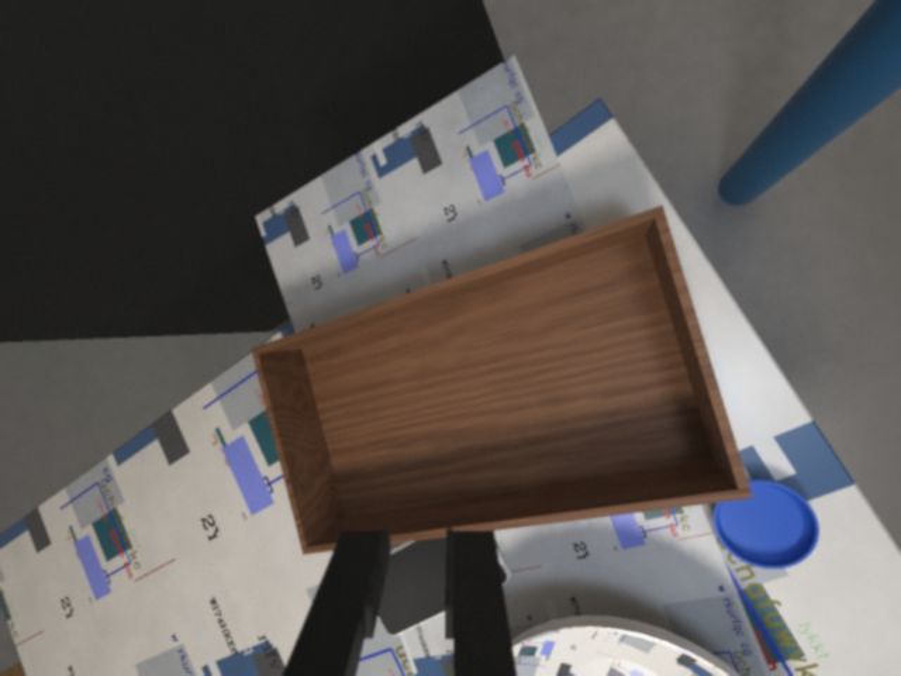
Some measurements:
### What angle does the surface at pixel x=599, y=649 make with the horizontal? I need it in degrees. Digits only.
23

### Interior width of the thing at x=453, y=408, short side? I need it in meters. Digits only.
0.169

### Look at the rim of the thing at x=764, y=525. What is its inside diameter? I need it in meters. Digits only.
0.057

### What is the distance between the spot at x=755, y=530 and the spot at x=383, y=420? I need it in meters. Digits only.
0.299

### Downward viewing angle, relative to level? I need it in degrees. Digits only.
70

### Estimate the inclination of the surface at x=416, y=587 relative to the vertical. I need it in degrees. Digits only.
90

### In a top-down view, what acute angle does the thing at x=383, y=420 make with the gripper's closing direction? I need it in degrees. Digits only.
17

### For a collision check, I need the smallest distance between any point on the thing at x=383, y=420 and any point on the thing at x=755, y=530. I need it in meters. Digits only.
0.013

